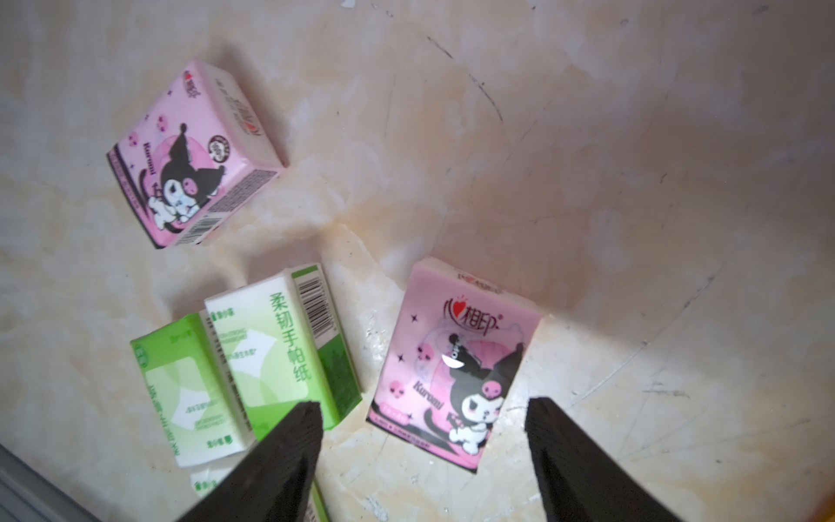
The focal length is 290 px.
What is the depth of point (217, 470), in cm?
15.5
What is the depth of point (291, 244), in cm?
16.1
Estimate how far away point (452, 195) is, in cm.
13.7
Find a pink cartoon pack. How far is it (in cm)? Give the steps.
Pixel: (195, 158)
Edges: (132, 207), (249, 104)
Span in the image = sqrt((249 - 132)^2 + (207 - 104)^2) = 156 px
Actual span ≈ 7.8 cm
Distance from the camera = focal length * actual span / span in the image = 290 * 7.8 / 156 = 14.5 cm
